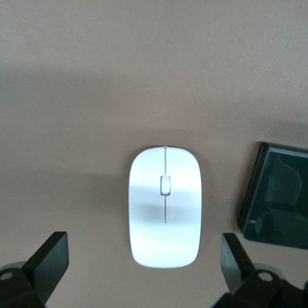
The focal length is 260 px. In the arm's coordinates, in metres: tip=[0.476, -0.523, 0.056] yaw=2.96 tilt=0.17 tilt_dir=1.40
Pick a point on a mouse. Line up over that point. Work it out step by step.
Mouse: pixel (164, 207)
Going straight down, the gripper lands at: (147, 217)
Error right in the image ≈ 0.013 m
Error up in the image ≈ 0.010 m
Image right, in the arm's axes = (cos(yaw), sin(yaw)) = (cos(2.96), sin(2.96)) = (-0.984, 0.181)
Image up, in the arm's axes = (-sin(yaw), cos(yaw)) = (-0.181, -0.984)
Move = error right × image right + error up × image up = 0.013 × (-0.984, 0.181) + 0.010 × (-0.181, -0.984) = (-0.015, -0.007) m
Target = tip + move = (0.476, -0.523) + (-0.015, -0.007) = (0.461, -0.530) m
Length of the move = √((-0.015)² + (-0.007)²) = 0.017 m
Lined up before moving (within 0.02 m)? 0.017 < 0.02, so yes
